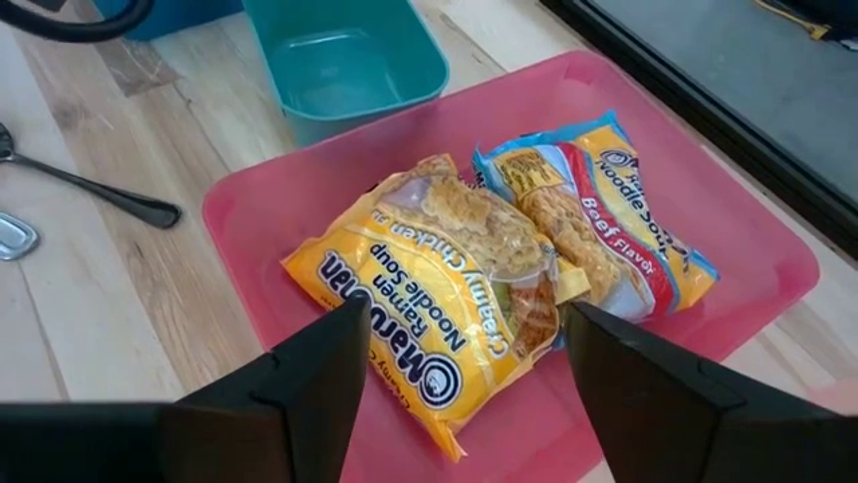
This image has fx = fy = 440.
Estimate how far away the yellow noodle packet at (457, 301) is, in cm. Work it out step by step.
Real span ≈ 12.9 cm
Edge pixels: (365, 195), (520, 374)
Apparent span = sqrt((520 - 365)^2 + (374 - 195)^2) = 237 px
Distance from the camera = focal length * real span / apparent span = 440 * 12.9 / 237 = 23.9 cm
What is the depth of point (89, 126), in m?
0.288
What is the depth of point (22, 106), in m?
0.289
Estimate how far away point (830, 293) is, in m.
0.291
